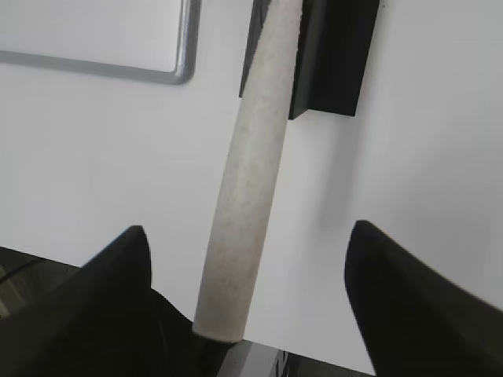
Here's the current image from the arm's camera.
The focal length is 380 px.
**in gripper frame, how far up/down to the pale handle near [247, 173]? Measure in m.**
up: 0.022 meters

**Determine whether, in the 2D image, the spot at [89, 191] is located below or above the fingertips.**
above

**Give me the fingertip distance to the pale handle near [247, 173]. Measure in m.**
about 0.026 meters

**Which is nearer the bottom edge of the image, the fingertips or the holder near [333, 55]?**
the fingertips

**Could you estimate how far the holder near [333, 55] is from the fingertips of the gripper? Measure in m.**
about 0.163 meters

